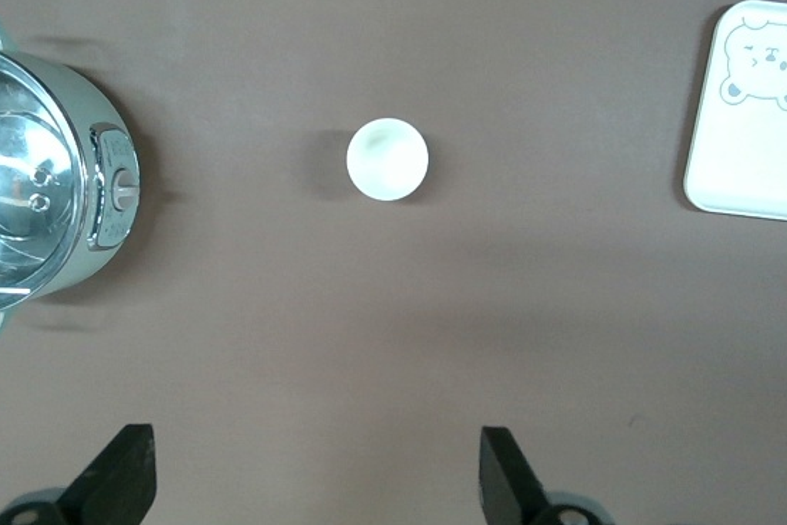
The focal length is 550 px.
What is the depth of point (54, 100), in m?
0.469
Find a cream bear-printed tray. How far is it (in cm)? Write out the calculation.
Position in the image: (743, 171)
Opposite edges: (743, 2), (743, 214)
Size in pixels = 214 - 2 = 212 px
Real size: about 22.3 cm
Depth = focal length * real size / size in pixels = 550 * 22.3 / 212 = 57.9 cm
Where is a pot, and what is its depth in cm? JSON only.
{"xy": [16, 164], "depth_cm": 53.1}
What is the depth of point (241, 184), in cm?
61.0
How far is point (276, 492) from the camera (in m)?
0.667
